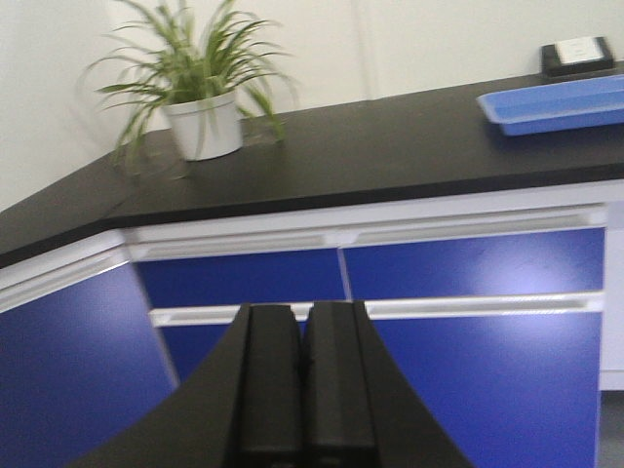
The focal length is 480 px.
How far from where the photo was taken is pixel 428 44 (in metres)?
1.29

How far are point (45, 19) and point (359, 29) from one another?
782 millimetres

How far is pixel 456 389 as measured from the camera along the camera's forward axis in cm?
86.6

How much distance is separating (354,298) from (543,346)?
314mm

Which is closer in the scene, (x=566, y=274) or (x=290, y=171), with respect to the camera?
(x=566, y=274)

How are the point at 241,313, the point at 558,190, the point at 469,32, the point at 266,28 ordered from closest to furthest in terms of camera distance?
the point at 241,313, the point at 558,190, the point at 469,32, the point at 266,28

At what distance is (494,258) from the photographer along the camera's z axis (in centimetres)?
75.3

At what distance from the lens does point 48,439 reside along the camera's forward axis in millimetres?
909

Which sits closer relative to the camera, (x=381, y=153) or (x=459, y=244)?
(x=459, y=244)

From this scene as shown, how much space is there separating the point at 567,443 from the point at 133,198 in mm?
911

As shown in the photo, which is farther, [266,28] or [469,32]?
[266,28]

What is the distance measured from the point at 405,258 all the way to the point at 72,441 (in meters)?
0.73

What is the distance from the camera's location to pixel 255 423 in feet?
0.26

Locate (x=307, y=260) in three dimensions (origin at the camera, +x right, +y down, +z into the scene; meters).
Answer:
(0.009, 0.083, 0.836)

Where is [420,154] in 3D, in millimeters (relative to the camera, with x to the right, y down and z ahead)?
(202, -101, 826)

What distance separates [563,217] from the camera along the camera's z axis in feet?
2.29

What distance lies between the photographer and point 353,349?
0.10m

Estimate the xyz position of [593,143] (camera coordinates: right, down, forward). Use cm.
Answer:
(42.7, -10.3, 71.5)

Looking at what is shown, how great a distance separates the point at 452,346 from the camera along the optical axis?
2.723 feet

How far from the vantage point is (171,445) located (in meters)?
0.07

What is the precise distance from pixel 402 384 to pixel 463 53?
1345 mm

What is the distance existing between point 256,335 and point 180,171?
0.98 m

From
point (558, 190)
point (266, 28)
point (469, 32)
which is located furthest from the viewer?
point (266, 28)
